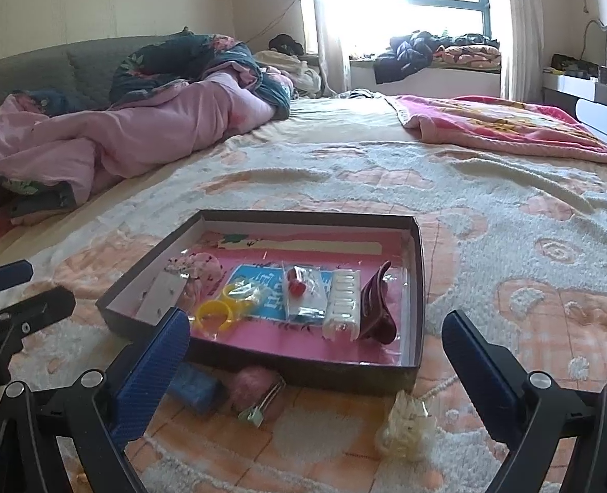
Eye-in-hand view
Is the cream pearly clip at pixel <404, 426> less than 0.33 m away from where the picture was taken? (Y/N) Y
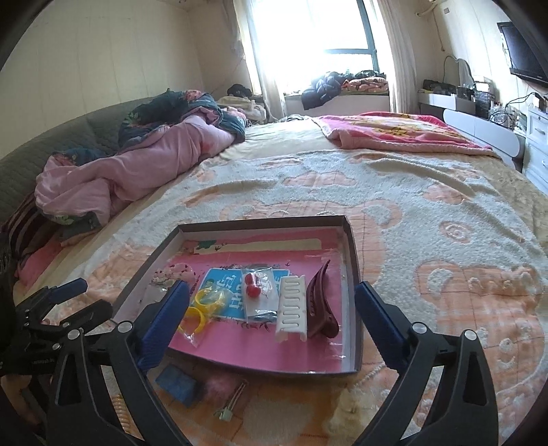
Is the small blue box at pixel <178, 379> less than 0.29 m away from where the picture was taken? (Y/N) Y
